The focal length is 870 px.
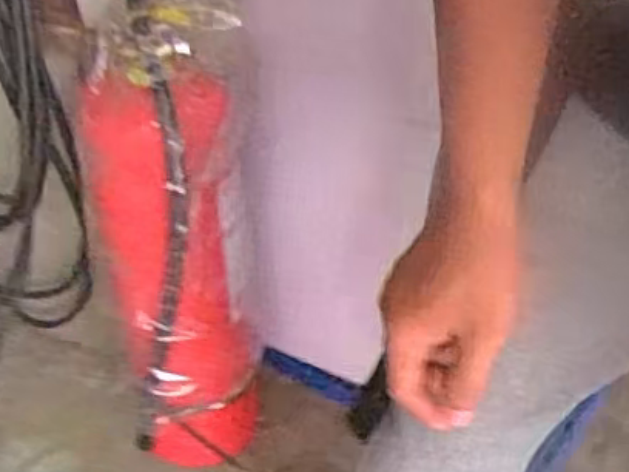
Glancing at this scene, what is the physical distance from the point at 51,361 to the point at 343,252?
468 millimetres

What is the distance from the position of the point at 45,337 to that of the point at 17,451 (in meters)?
0.17

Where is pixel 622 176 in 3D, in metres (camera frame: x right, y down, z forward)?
(0.173, -0.033, 0.479)

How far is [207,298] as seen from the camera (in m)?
1.02

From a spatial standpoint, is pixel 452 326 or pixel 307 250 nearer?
pixel 452 326

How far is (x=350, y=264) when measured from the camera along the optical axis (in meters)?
1.12

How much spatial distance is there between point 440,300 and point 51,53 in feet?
2.40

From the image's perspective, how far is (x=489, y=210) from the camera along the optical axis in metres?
0.46

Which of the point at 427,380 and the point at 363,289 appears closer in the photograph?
the point at 427,380

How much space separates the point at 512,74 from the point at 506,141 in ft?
0.11

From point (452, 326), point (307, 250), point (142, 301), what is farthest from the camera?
point (307, 250)

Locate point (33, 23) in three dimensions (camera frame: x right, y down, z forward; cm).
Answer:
(-31.8, -24.0, 103.7)

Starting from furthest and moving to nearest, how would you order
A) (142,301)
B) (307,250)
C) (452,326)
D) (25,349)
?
(25,349), (307,250), (142,301), (452,326)

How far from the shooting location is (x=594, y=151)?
48.0 centimetres

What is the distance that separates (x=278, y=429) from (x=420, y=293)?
763 millimetres

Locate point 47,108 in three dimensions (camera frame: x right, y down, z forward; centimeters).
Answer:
(-31.1, -14.7, 105.7)

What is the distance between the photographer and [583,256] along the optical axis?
1.594 ft

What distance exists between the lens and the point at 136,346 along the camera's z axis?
1000 millimetres

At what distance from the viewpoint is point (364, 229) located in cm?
109.7

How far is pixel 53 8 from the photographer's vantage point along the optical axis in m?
1.04

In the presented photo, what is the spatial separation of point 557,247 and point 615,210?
0.04 meters

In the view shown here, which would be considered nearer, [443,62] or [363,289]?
[443,62]

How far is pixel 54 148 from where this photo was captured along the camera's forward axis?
1.07 meters
